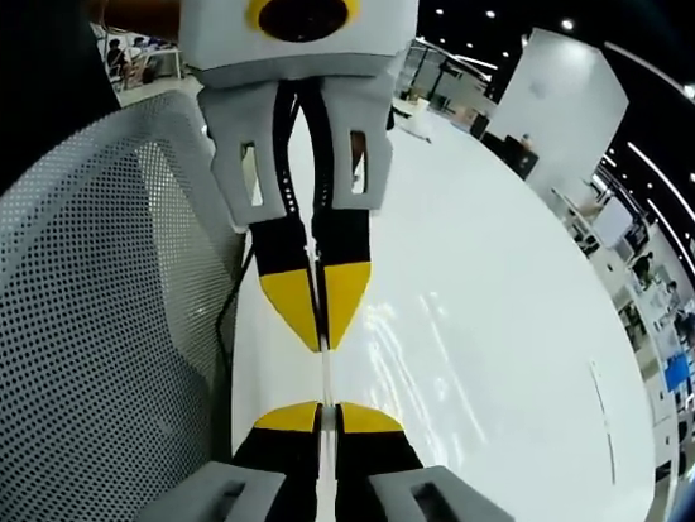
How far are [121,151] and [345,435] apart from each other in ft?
0.675

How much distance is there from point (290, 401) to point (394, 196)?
0.346 m

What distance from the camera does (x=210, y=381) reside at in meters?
0.169

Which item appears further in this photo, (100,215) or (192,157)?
(192,157)

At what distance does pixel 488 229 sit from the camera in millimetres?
479

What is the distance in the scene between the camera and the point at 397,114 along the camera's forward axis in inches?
36.48

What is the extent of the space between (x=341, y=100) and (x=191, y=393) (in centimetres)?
19.8

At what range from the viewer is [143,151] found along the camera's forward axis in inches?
5.41

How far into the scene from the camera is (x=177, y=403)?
13.1 centimetres

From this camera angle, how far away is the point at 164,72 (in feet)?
9.304

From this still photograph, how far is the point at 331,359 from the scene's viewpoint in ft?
0.668

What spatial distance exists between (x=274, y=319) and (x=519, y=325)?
327mm

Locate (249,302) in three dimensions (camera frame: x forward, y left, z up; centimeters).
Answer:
(21.2, 8.2, -3.5)

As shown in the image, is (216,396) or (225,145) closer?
(225,145)

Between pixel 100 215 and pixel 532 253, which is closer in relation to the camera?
pixel 100 215

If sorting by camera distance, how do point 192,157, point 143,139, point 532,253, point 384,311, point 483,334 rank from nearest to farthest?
point 143,139
point 192,157
point 384,311
point 483,334
point 532,253

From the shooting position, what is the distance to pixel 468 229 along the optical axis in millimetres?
440

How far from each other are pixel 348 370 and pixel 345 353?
0.016m

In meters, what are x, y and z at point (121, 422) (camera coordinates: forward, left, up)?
(0.081, 0.116, -0.084)

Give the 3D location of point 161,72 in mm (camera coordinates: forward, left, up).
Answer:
(2762, 2983, 3215)

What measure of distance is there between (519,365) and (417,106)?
131.4cm

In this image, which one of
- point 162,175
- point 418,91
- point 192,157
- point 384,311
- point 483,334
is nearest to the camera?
point 162,175

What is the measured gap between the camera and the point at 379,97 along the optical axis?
3.76 inches
